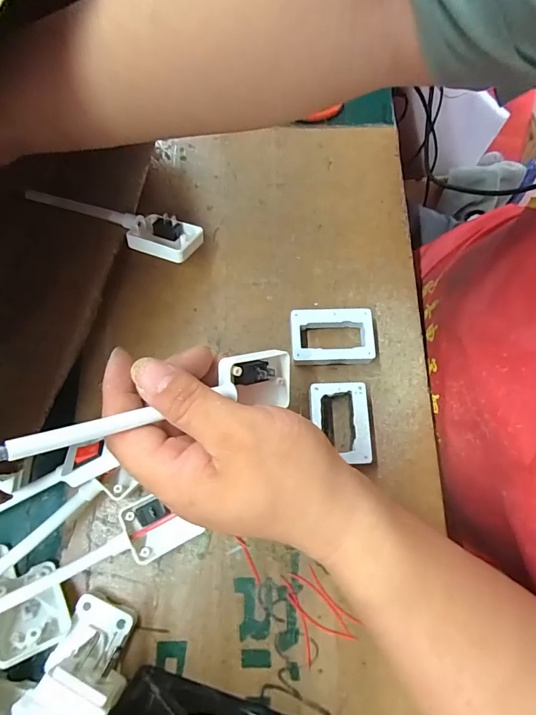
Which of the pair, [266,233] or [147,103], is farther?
[266,233]

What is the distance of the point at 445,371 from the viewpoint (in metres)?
0.297

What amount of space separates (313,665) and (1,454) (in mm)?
228

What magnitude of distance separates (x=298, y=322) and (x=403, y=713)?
0.851 ft

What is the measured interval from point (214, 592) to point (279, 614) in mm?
45

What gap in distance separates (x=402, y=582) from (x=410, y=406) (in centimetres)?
13.9

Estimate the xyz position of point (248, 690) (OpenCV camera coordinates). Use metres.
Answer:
(-0.012, 0.207, 0.255)

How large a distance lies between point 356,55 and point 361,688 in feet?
1.197

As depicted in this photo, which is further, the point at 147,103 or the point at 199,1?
the point at 147,103

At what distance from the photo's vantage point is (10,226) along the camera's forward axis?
0.357 metres

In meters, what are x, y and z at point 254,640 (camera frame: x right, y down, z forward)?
(-0.009, 0.181, 0.263)

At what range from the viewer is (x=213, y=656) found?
0.262 m

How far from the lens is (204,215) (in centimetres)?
34.8

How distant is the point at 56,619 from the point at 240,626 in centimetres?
11.4

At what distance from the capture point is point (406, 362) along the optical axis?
313 millimetres

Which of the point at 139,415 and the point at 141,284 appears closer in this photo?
the point at 139,415

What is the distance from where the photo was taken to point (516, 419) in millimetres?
209

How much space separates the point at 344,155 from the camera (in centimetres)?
36.4

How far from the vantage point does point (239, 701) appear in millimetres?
253

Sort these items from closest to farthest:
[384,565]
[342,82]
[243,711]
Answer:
[384,565] → [342,82] → [243,711]

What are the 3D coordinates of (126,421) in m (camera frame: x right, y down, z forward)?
(-0.066, 0.030, 0.192)

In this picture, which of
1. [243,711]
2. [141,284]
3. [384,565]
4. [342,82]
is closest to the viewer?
[384,565]

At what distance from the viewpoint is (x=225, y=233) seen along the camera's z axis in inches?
13.51
